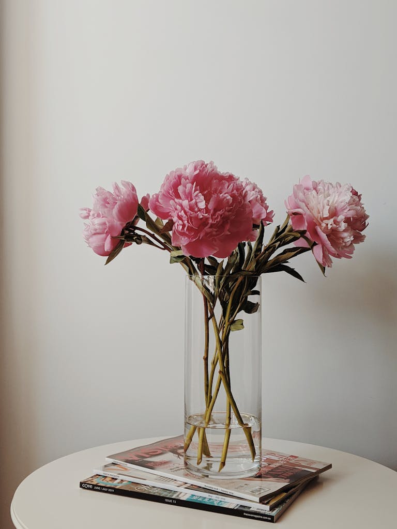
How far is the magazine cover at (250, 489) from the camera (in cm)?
88.2
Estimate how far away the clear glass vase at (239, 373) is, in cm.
87.4
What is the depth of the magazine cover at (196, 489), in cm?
82.6
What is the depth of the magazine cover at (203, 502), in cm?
79.7
